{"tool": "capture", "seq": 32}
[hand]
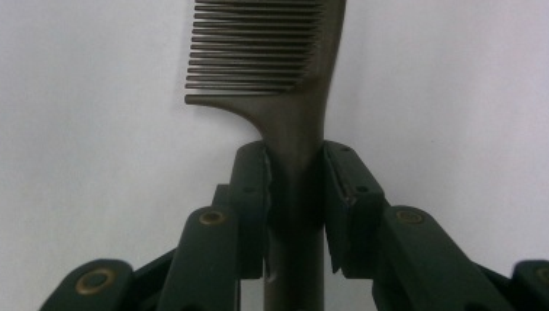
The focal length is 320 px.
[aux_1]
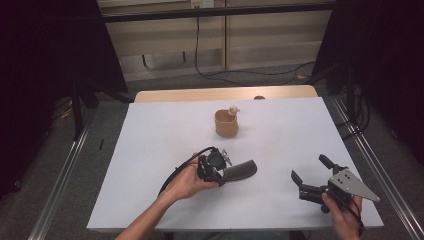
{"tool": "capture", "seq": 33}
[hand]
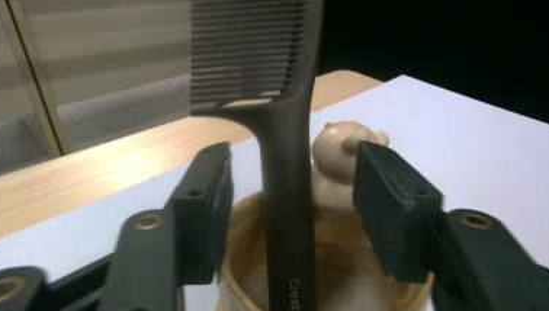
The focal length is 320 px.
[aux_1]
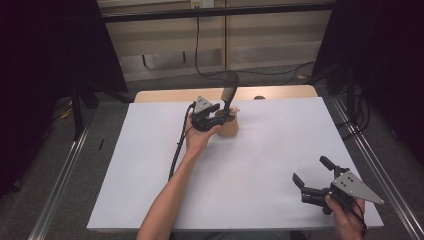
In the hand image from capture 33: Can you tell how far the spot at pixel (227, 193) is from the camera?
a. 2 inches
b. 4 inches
b.
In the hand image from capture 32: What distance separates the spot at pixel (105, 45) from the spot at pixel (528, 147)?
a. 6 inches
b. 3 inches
a.
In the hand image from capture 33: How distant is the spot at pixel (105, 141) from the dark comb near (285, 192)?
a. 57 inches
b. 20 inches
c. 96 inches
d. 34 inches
a.
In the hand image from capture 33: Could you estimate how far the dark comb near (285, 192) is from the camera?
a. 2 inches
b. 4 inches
b.
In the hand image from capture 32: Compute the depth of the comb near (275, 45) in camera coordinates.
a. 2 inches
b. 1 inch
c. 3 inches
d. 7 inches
c.
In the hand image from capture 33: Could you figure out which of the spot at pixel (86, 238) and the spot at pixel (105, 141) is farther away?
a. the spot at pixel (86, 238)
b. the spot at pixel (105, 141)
b.
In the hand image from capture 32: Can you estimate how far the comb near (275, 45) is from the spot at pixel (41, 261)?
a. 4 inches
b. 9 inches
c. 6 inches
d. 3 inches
a.
